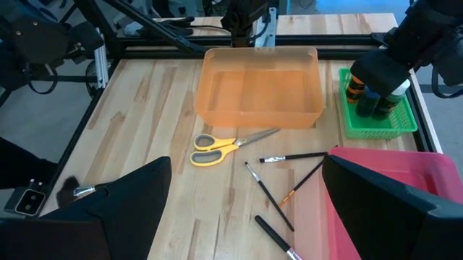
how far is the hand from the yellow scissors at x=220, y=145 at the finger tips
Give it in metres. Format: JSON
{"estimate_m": 0.385}
